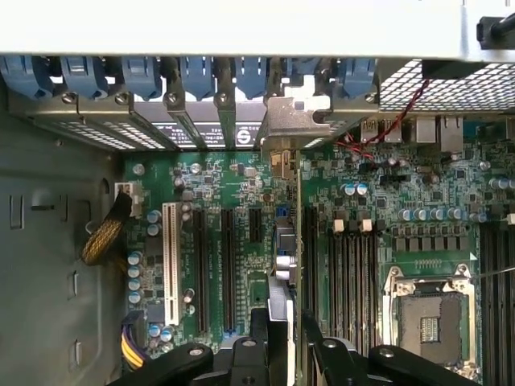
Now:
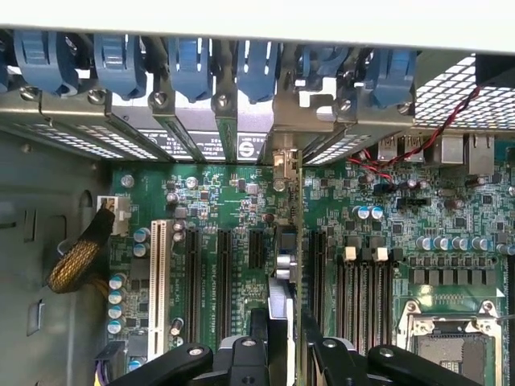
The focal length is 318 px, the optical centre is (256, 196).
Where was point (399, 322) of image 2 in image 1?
[384, 285]
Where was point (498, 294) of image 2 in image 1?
[471, 258]
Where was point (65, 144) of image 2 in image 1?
[88, 138]
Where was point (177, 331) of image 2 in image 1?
[189, 299]
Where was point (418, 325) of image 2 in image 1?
[400, 287]
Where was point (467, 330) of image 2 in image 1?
[444, 289]
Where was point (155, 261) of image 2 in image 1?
[167, 239]
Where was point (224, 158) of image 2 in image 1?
[224, 145]
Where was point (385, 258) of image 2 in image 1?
[370, 229]
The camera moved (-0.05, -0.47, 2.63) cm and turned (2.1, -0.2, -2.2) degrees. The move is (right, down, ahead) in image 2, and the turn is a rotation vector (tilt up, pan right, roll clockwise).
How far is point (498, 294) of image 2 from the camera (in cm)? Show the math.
Match in image 1: (471, 258)
Lens distortion: small
Without the rotation = (471, 258) rotated by (-2.1, 0.2, 2.2) degrees = (472, 279)
Parallax in x = 472 - 498 = -26 px
Pixels from centre = 472 - 256 = 216 px
Depth = (focal length * move right - pixels from centre * move ahead) / parallax = (318 * (-0.05) - 216 * 2.63) / (-26) = (-15.9 - 568.08) / (-26) = -583.98 / (-26) = 22.5 cm
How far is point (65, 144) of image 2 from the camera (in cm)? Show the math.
Match in image 1: (88, 138)
Lens distortion: small
Without the rotation = (88, 138) rotated by (-2.1, 0.2, 2.2) degrees = (93, 144)
Parallax in x = 93 - 65 = 28 px
Pixels from centre = 93 - 256 = -163 px
Depth = (focal length * move right - pixels from centre * move ahead) / parallax = (318 * (-0.05) - (-163) * 2.63) / 28 = (-15.9 - (-428.69)) / 28 = 412.79 / 28 = 14.7 cm
